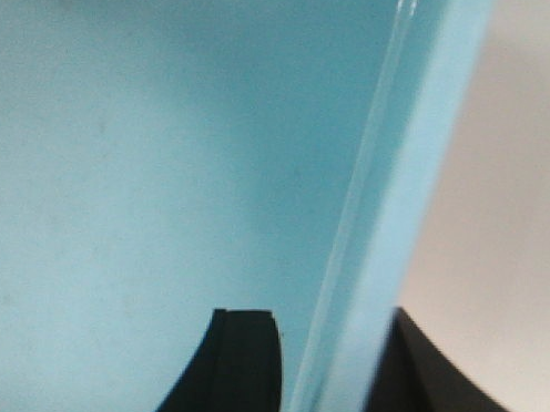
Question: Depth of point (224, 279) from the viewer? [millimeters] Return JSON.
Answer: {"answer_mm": 208}

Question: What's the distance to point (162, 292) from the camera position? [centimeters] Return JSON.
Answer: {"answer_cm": 21.0}

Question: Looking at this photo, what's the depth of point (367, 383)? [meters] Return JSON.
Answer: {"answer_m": 0.091}

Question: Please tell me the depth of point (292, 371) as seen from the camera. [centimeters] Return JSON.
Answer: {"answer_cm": 21.1}

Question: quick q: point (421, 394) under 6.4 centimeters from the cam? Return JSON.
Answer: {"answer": false}

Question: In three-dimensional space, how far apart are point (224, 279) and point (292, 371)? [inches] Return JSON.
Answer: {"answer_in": 1.7}

